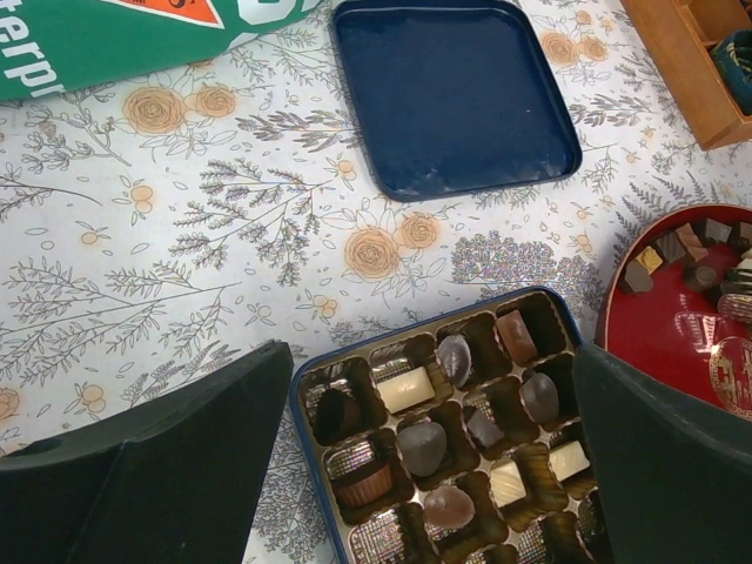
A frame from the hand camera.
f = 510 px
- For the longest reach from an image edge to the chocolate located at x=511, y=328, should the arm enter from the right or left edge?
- Left
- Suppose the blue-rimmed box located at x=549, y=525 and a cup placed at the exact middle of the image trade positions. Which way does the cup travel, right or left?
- Right
